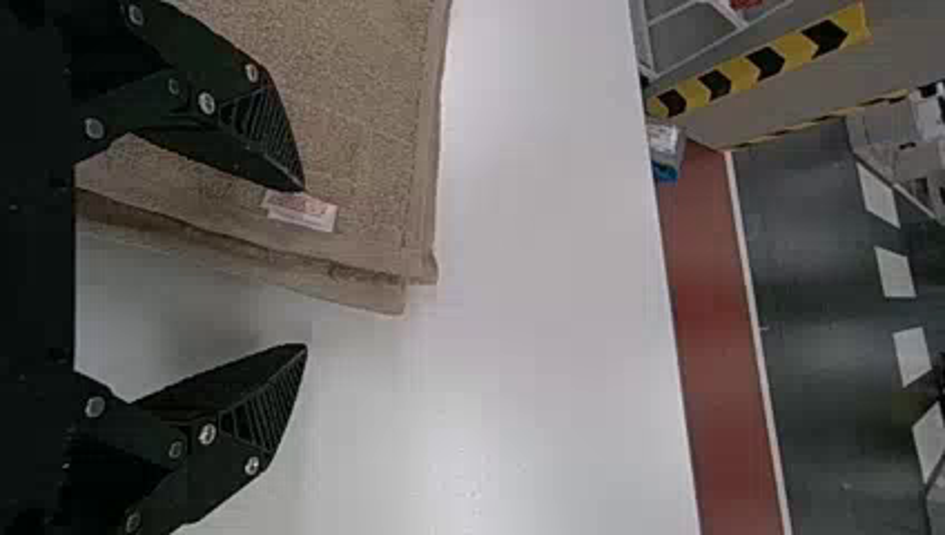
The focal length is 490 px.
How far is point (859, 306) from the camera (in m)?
4.373
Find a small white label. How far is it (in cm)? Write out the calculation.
Location: (299, 208)
Opposite edges: (264, 199), (335, 218)
Span in the image = √((335 - 264)² + (218 - 199)²) = 73 px
Actual span ≈ 3.1 cm
Depth = focal length · actual span / span in the image = 490 · 3.1 / 73 = 20.8 cm
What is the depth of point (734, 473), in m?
2.208
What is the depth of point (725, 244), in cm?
257.5
